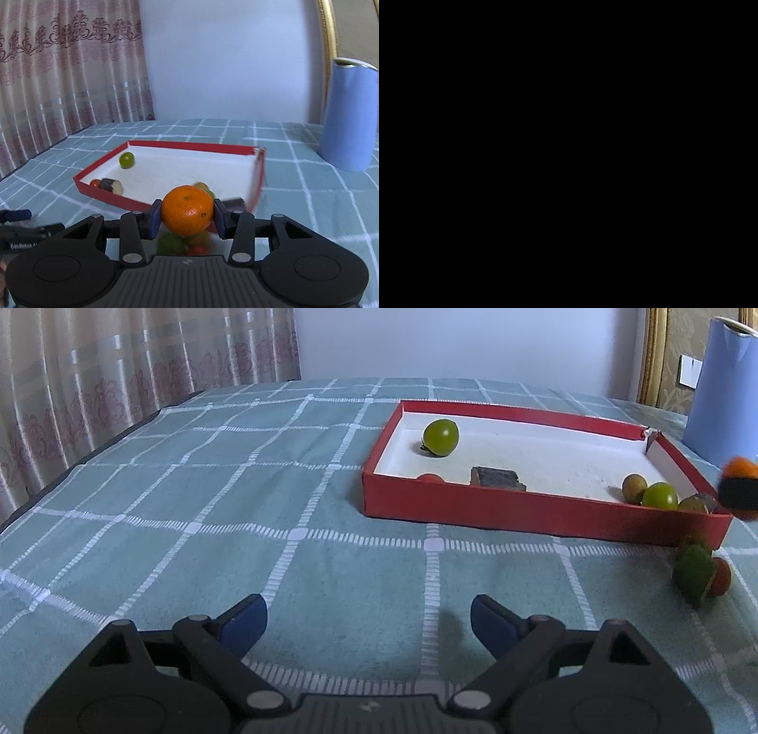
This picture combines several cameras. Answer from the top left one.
For this image, determine the depth of the spot at pixel (149, 195).
a) 561 mm
b) 152 mm
c) 79 mm
d) 292 mm
d) 292 mm
From the viewpoint of this shot, is the green fruit seen at (127, 160) under 200 mm away?
a) No
b) Yes
a) No
What is the Euclidean distance between the green fruit seen at (127, 160) and the orange mandarin seen at (187, 210)?
a) 157 mm
b) 288 mm
c) 85 mm
d) 47 mm
b) 288 mm
What depth does the camera see the orange mandarin seen at (187, 210) at?
a) 44 mm
b) 109 mm
c) 70 mm
b) 109 mm
What's the camera's distance to the spot at pixel (175, 133)?
a) 547 mm
b) 821 mm
c) 364 mm
d) 1232 mm
a) 547 mm
Need the closer of the spot at pixel (72, 153) and the spot at pixel (80, 98) to the camera.
a) the spot at pixel (72, 153)
b) the spot at pixel (80, 98)
a) the spot at pixel (72, 153)
How much farther away does the spot at pixel (181, 41) sit than the spot at pixel (252, 182)?
a) 457 mm
b) 769 mm
b) 769 mm
